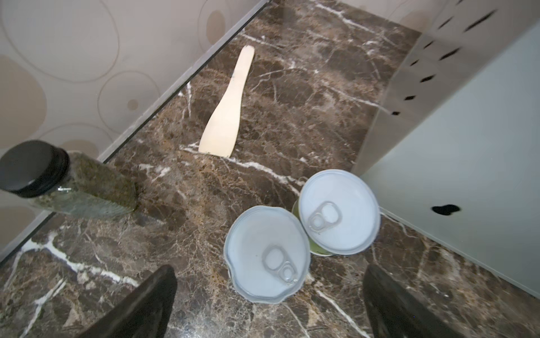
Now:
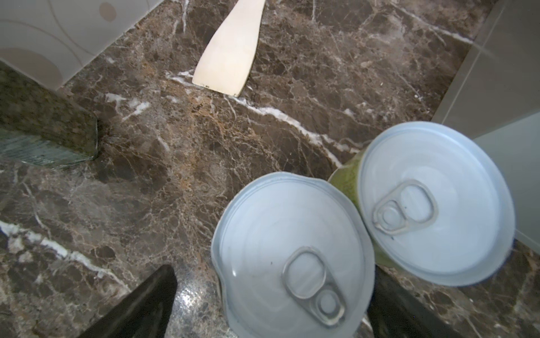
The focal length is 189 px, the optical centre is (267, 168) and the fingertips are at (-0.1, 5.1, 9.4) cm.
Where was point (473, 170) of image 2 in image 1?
[359, 192]
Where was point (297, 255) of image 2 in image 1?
[270, 249]
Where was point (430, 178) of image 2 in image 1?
[337, 199]
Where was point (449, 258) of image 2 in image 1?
[349, 240]
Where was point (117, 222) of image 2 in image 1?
[154, 252]
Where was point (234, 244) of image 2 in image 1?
[235, 248]
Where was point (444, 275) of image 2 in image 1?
[347, 250]
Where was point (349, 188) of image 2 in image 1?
[296, 209]
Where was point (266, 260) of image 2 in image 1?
[253, 254]
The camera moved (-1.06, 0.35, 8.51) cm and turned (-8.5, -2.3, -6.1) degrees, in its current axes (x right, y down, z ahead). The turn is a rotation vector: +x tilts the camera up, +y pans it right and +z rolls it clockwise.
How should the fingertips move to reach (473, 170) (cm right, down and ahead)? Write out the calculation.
Same point in image 1: (359, 192)
Lens distortion: small
Corrected for the turn = (359, 192) rotated by (8.5, 2.3, 6.1) degrees = (366, 174)
Parallax in x = 366 − 473 = -107 px
Pixels from centre = 366 − 267 = 99 px
Depth = (focal length × move right − pixels from centre × move ahead) ÷ parallax = (189 × (-1.06) − 99 × 8.51) ÷ (-107) = (-200.34 − 842.49) ÷ (-107) = -1042.83 ÷ (-107) = 9.7 cm
Right of the camera = (x − centre x) × depth ÷ focal length = (473 − 267) × 9.7 ÷ 189 = 10.6 cm
Down from the camera = (y − centre y) × depth ÷ focal length = (170 − 168) × 9.7 ÷ 189 = 0.1 cm
From the fingertips = (right, down, depth) − fingertips = (10.6, 0.1, 9.7) − (-0.1, 5.1, 9.4) = (10.7, -5.0, 0.3) cm
Would closing now pinch that exact spot? no
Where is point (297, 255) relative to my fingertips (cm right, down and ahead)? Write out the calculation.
Same point in image 1: (270, 249)
Lens distortion: small, but non-square pixels can throw off triangulation
Depth ≈ 8.7 cm
Right of the camera ≈ 1.4 cm
Down from the camera ≈ 3.7 cm
From the fingertips = (right, down, depth) − fingertips = (1.4, 3.7, 8.7) − (-0.1, 5.1, 9.4) = (1.5, -1.4, -0.7) cm
Would closing now pinch that exact spot? maybe
